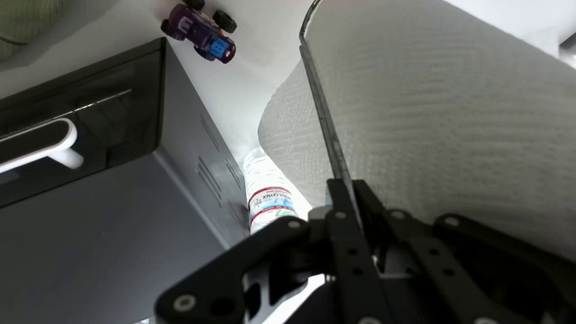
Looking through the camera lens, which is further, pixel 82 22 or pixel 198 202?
pixel 82 22

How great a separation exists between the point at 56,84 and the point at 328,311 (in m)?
0.407

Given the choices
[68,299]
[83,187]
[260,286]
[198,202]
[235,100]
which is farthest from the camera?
[235,100]

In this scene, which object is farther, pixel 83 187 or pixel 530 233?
pixel 83 187

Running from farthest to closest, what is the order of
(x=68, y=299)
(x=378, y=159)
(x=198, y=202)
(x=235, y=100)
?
(x=235, y=100)
(x=68, y=299)
(x=198, y=202)
(x=378, y=159)

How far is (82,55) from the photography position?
0.383m

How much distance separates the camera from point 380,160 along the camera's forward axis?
0.160 metres

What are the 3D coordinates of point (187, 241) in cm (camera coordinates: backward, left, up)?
(-31.0, 9.7, -7.3)

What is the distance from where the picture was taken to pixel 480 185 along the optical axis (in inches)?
4.98

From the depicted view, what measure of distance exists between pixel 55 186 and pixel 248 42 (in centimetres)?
26.5

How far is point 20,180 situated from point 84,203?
1.98 inches

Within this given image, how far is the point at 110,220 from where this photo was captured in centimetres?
27.4

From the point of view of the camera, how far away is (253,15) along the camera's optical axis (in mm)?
393

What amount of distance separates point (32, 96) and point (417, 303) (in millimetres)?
435

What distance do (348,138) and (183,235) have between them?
7.78 inches

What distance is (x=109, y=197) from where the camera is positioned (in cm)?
25.9

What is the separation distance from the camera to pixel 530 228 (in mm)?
112

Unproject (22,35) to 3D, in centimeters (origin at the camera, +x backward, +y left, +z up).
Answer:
(-33.9, 27.4, 13.2)

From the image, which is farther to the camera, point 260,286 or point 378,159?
point 378,159

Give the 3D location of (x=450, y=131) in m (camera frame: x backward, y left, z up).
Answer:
(-0.141, -0.068, 0.014)

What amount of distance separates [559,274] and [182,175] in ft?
0.797

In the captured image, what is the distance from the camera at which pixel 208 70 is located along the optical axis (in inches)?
16.37

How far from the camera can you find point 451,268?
0.294 feet
